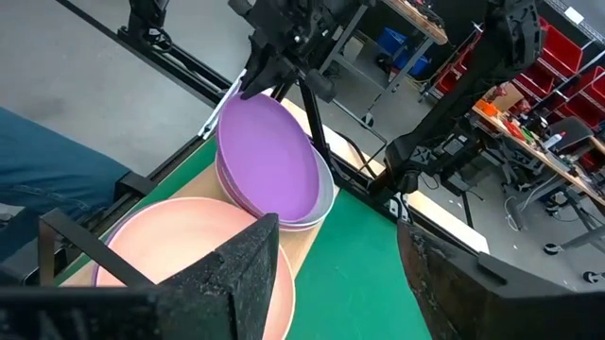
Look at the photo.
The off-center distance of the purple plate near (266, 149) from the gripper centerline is 7cm to the left.
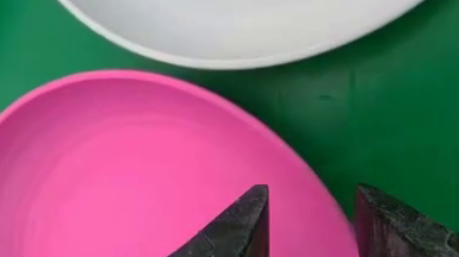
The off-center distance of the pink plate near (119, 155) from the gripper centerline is 7cm to the left.
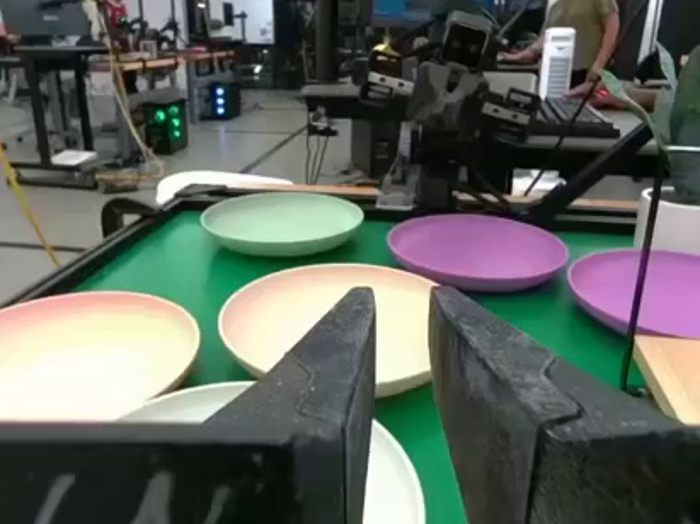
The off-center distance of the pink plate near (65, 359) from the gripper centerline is 23cm to the left.
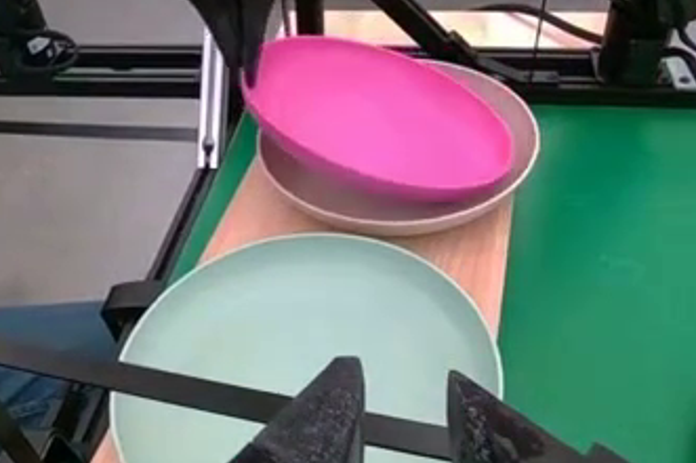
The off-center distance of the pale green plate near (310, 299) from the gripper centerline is 2cm to the left.
